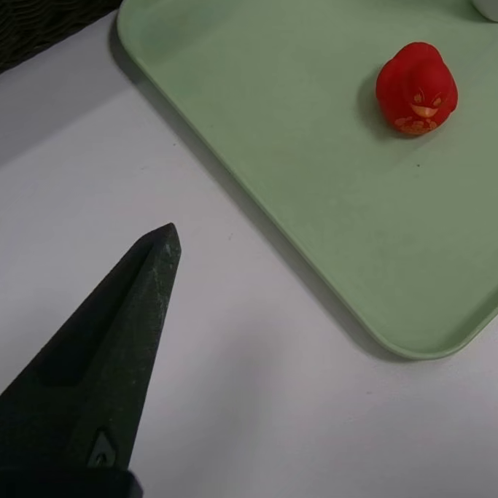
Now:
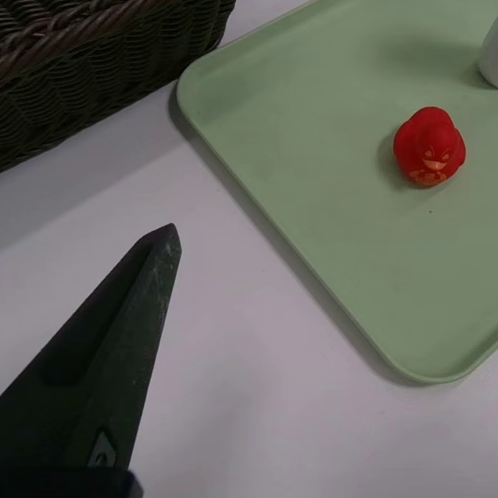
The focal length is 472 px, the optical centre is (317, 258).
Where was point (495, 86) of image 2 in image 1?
[488, 18]
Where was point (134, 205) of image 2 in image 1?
[74, 163]
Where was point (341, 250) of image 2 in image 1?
[319, 212]
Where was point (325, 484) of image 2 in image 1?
[309, 473]
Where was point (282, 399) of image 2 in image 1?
[258, 384]
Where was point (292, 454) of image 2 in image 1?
[271, 443]
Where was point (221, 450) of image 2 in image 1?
[191, 443]
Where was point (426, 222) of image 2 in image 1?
[413, 178]
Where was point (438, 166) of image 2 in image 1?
[428, 113]
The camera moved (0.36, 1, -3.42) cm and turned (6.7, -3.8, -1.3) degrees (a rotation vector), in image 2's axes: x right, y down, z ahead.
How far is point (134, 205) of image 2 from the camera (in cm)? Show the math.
Same point in image 1: (74, 163)
Lens distortion: small
Corrected for the turn = (74, 163) rotated by (-6.7, 3.8, 1.3) degrees = (117, 217)
Parallax in x = 117 - 134 = -17 px
Pixels from centre = 117 - 317 = -200 px
Depth = (focal length * move right - pixels from centre * move ahead) / parallax = (472 * 0.36 - (-200) * (-3.42)) / (-17) = (169.92 - 684) / (-17) = -514.08 / (-17) = 30.2 cm
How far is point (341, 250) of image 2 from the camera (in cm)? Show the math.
Same point in image 1: (319, 212)
Lens distortion: small
Corrected for the turn = (319, 212) rotated by (-6.7, 3.8, 1.3) degrees = (351, 268)
Parallax in y = 268 - 250 = 18 px
Pixels from centre = 268 - 258 = 10 px
Depth = (focal length * move down - pixels from centre * move ahead) / parallax = (472 * 1 - 10 * (-3.42)) / 18 = (472 - (-34.2)) / 18 = 506.2 / 18 = 28.1 cm
